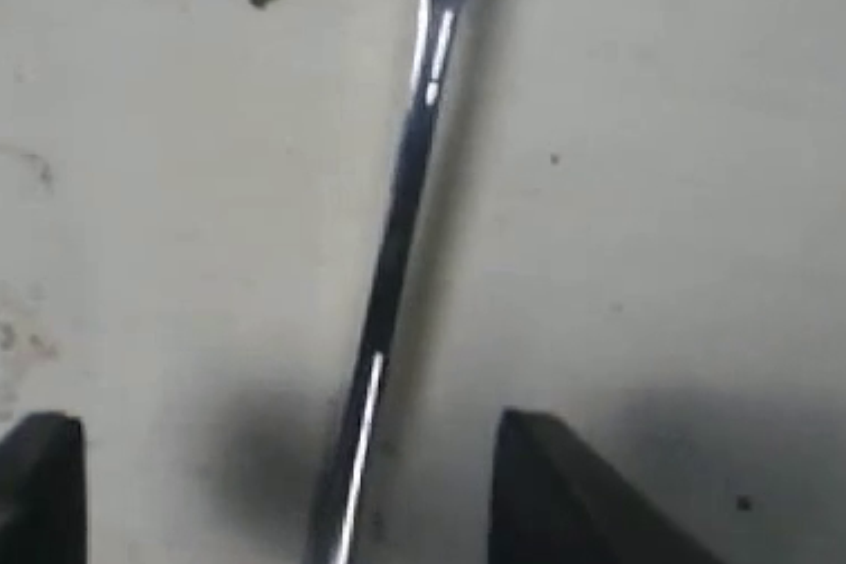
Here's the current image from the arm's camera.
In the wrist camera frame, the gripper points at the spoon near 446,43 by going up.
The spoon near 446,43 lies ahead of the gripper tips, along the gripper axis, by 21 mm.
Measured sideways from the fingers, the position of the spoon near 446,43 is 18 mm to the right.
